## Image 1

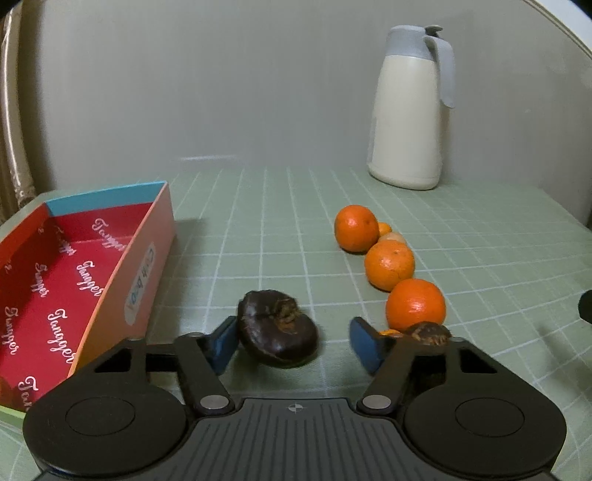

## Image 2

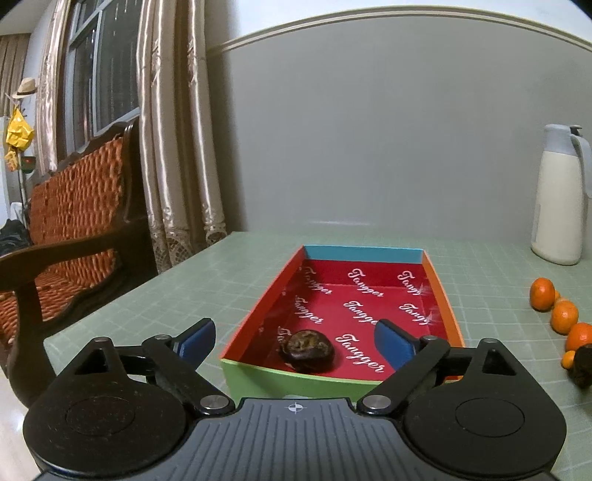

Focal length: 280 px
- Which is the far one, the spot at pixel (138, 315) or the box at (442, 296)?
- The spot at pixel (138, 315).
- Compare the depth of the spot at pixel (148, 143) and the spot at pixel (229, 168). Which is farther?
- The spot at pixel (229, 168).
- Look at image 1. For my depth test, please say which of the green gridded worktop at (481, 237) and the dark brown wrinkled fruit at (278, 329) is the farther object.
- The green gridded worktop.
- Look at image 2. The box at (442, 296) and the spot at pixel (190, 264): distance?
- 0.46 metres.
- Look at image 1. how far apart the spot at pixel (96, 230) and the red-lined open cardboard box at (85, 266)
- 0.06 metres.
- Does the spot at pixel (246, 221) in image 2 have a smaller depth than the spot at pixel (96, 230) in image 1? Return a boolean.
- False
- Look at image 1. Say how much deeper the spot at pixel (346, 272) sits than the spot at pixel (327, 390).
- 0.09 metres.
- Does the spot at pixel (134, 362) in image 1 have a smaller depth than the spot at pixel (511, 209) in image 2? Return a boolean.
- True
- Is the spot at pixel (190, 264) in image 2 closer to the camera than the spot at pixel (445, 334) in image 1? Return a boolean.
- False
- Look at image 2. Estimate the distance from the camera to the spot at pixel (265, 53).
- 0.60 metres.
